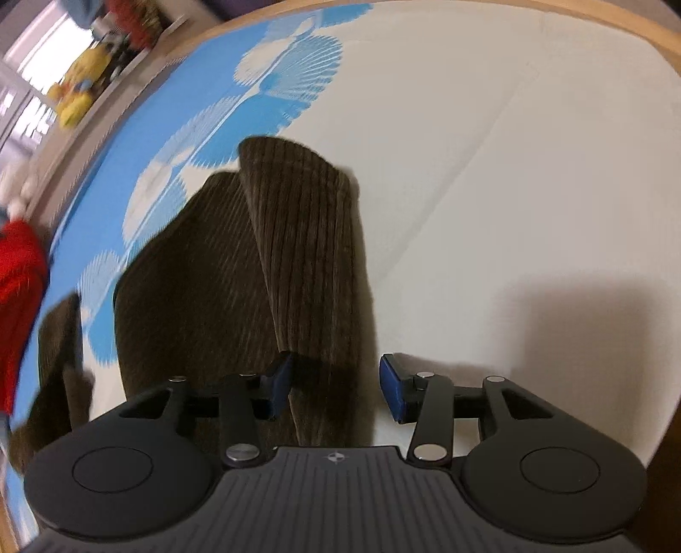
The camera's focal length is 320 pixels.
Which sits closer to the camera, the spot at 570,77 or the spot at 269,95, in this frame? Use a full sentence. Out of the spot at 570,77 and the spot at 269,95, closest to the camera is the spot at 570,77.
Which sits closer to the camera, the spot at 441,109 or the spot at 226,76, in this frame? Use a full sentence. Out of the spot at 441,109 and the spot at 226,76, closest to the camera is the spot at 441,109.
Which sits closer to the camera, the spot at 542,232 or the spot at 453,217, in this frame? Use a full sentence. Out of the spot at 542,232 and the spot at 453,217, closest to the camera is the spot at 542,232.
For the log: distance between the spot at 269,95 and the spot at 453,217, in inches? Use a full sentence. The distance of the spot at 269,95 from the spot at 453,217 is about 11.8 inches.
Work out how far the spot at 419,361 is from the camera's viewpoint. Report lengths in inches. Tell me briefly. The spot at 419,361 is at a depth of 6.1 inches.
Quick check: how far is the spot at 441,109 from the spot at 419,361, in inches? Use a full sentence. The estimated distance from the spot at 419,361 to the spot at 441,109 is 7.2 inches.
